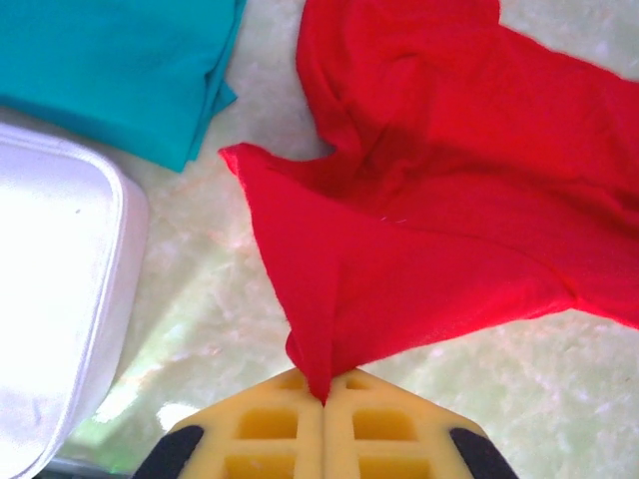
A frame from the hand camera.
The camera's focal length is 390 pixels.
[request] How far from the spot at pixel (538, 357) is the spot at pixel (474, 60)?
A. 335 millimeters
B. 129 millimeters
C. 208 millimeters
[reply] A
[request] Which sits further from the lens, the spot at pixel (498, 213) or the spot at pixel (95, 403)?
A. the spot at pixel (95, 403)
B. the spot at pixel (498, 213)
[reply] B
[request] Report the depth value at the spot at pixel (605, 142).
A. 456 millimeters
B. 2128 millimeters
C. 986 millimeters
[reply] A
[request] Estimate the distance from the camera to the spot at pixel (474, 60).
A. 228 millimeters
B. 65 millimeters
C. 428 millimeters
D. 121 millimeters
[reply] C
